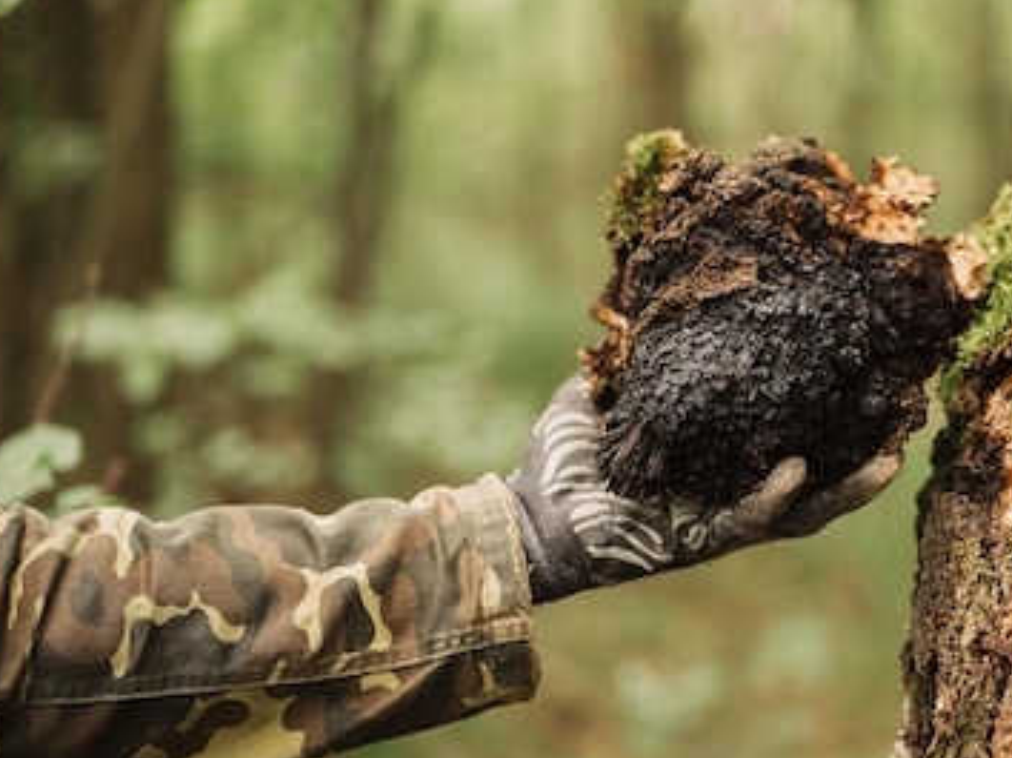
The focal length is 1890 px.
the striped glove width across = 4.1 inches.
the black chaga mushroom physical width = 7.4 inches.
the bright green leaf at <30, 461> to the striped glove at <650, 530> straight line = 16.1 inches.
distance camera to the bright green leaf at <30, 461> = 43.2 inches.
